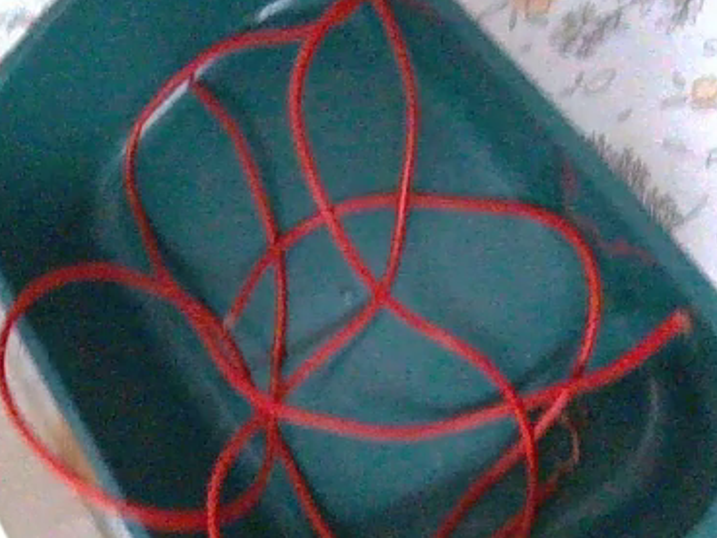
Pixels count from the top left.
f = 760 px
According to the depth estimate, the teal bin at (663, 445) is 22 cm from the camera.
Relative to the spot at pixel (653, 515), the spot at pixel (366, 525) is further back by 5 cm.
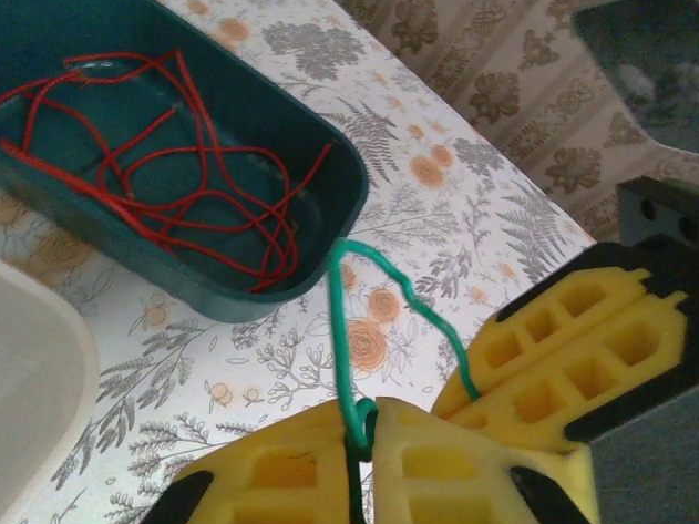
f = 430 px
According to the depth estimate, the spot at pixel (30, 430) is 21 cm from the camera.
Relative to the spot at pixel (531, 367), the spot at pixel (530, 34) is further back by 39 cm.
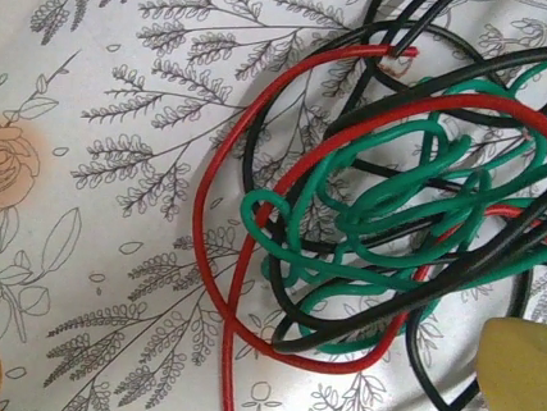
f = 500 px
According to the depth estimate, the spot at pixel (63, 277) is 14 cm from the camera.
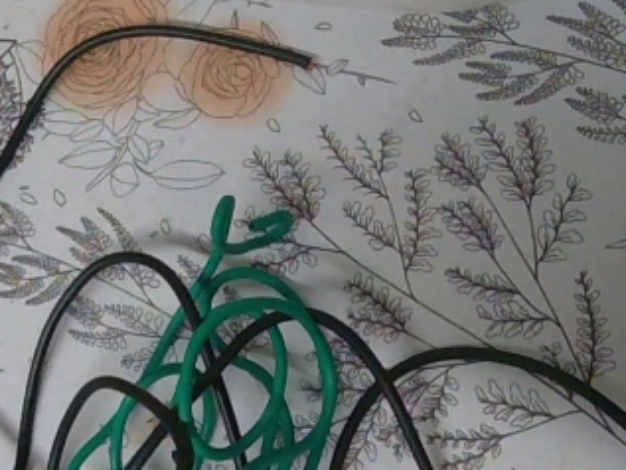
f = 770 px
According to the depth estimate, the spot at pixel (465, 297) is 19 cm from the camera.
